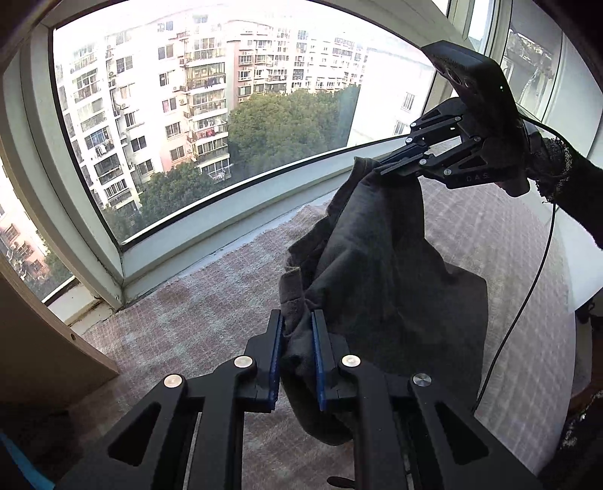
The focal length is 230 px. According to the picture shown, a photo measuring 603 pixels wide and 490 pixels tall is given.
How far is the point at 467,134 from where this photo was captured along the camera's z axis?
0.509ft

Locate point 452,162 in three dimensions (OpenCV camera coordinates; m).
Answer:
(0.141, -0.086, 0.171)

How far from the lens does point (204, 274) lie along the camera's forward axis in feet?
0.86

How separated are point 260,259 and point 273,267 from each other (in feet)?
0.07

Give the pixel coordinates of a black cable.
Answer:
[533,284]

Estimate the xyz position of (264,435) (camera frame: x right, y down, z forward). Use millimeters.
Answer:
(-32, 162, 162)

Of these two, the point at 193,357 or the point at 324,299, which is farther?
the point at 193,357

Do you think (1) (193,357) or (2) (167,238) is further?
(2) (167,238)

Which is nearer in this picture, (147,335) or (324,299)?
(324,299)

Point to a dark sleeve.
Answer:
[580,195]

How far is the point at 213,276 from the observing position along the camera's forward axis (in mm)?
261

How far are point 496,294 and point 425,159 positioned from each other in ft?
0.99

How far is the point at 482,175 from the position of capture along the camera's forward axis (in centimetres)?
14.5

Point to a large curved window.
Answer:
[189, 113]

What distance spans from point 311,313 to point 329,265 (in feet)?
0.12

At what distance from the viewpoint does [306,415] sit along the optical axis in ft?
0.34

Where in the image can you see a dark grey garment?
(377, 264)

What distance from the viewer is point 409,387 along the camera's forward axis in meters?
0.06

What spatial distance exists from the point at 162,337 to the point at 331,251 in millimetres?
199

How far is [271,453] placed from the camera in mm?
152

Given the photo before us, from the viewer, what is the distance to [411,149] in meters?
0.18
